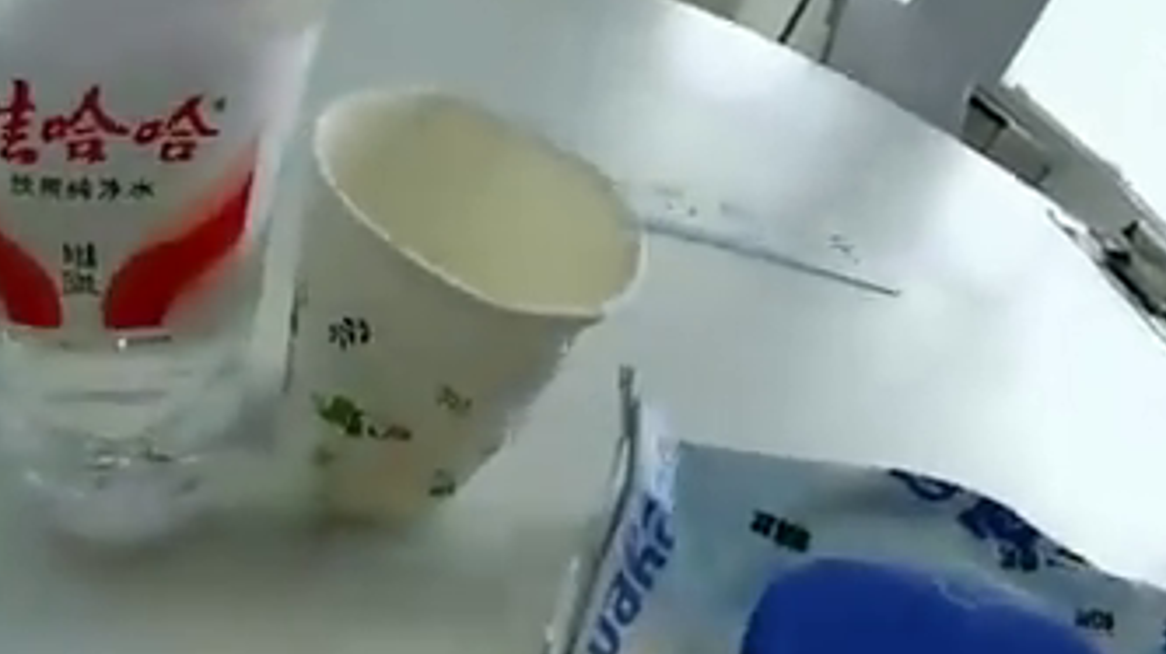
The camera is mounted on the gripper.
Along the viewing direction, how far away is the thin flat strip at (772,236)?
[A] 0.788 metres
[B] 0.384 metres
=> [B]
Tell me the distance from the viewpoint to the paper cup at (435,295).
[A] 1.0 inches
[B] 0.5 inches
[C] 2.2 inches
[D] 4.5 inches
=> [D]
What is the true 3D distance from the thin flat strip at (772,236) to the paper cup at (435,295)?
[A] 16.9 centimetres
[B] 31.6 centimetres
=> [B]
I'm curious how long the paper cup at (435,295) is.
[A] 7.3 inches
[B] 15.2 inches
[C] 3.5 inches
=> [C]
